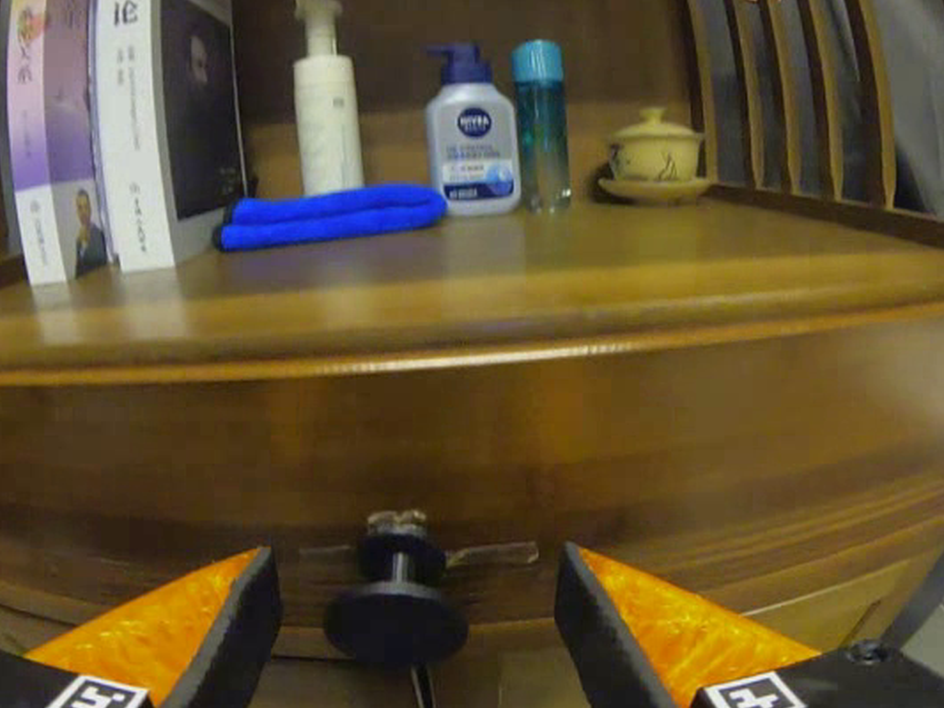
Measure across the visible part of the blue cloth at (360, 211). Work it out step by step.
Real size: about 13.5 cm
Edge pixels: (220, 227), (445, 202)
Size in pixels = sqrt((445 - 220)^2 + (227 - 202)^2) = 226 px
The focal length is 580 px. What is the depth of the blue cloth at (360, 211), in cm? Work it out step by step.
Distance from the camera = focal length * real size / size in pixels = 580 * 13.5 / 226 = 34.6 cm
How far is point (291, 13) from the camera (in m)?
0.438
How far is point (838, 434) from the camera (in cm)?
16.0
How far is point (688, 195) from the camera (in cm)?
40.1
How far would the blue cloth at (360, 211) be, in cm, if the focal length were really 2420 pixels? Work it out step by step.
Distance from the camera = focal length * real size / size in pixels = 2420 * 13.5 / 226 = 144.6 cm
